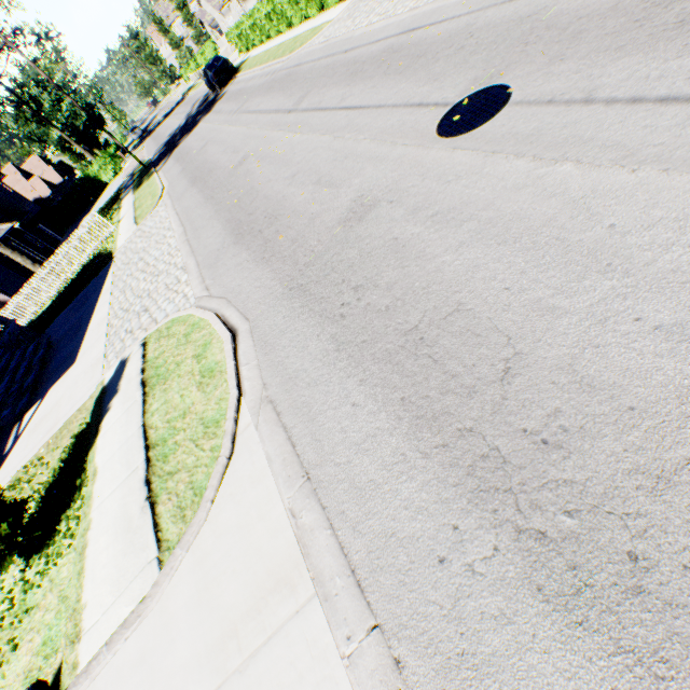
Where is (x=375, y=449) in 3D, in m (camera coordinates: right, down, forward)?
(0.29, 0.97, 3.23)

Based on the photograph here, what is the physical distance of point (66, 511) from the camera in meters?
5.95

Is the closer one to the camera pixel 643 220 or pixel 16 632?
pixel 643 220

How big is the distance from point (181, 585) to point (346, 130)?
8636 mm

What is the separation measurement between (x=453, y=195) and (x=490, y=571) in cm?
415

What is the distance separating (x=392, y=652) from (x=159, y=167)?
2849 centimetres

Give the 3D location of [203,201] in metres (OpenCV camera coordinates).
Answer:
(-4.83, -4.91, 11.76)

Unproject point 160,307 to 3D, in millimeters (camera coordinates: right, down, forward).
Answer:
(-4564, -918, 8516)

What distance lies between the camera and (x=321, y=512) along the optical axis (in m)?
3.19

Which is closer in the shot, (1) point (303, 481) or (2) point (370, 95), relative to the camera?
(1) point (303, 481)

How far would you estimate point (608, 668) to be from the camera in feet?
5.92

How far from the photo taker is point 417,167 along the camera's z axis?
5.36 metres

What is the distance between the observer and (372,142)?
6.72 meters

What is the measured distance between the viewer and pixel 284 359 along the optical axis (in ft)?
15.5

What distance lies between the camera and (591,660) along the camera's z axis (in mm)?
1852

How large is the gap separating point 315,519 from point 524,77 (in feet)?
21.3

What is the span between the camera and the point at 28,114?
1956 inches

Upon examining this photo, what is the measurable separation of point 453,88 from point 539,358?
5.61 meters

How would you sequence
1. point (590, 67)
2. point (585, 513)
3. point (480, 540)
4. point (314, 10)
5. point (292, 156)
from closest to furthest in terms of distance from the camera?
1. point (585, 513)
2. point (480, 540)
3. point (590, 67)
4. point (292, 156)
5. point (314, 10)

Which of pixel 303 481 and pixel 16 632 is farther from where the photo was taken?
pixel 16 632

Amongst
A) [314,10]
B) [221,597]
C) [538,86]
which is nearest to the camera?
[221,597]

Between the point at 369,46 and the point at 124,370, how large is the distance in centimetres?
1120

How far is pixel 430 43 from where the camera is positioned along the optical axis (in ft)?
25.2
